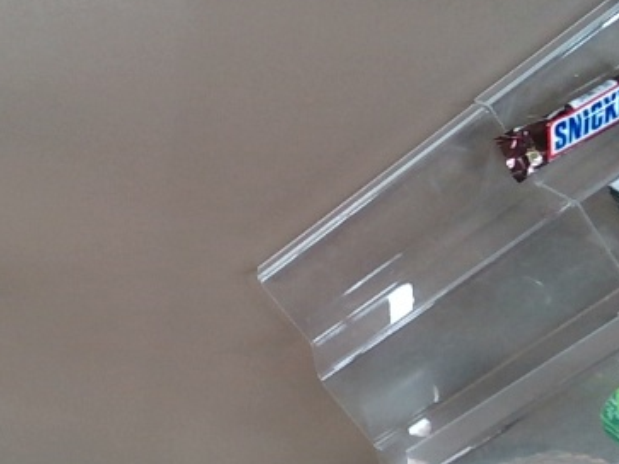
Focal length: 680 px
the spot at (x=413, y=5) z-depth:
549 millimeters.
estimated 3D distance, the spot at (x=413, y=5) to the spot at (x=486, y=227):
193 millimeters.
viewer distance to the spot at (x=568, y=186):
588 millimeters.
the spot at (x=157, y=304) to the spot at (x=568, y=186) straight line:
363 millimeters.
the spot at (x=70, y=185) observed depth:
571 millimeters.
depth reading for the spot at (x=121, y=294):
599 millimeters.
